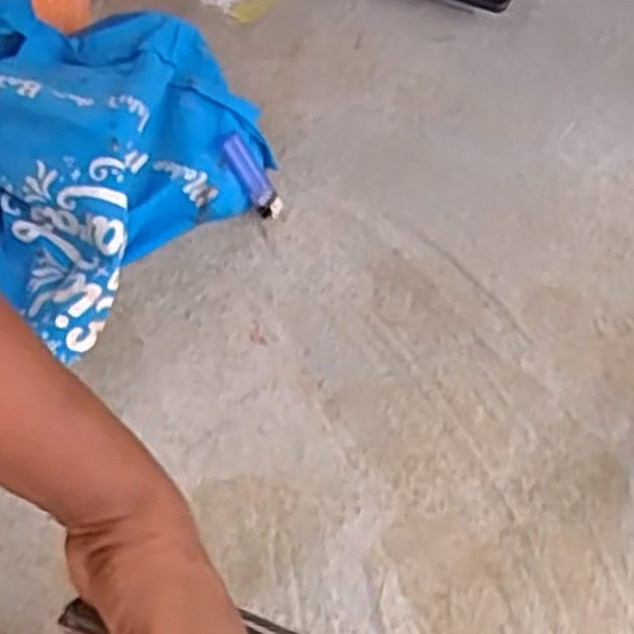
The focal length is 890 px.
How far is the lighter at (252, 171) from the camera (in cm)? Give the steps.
Edges: (228, 135), (275, 218)
True size ≈ 8.3 cm
Size in pixels = √((275 − 228)² + (218 − 135)²) = 95 px
Distance = focal length × true size / size in pixels = 890 × 8.3 / 95 = 77.8 cm
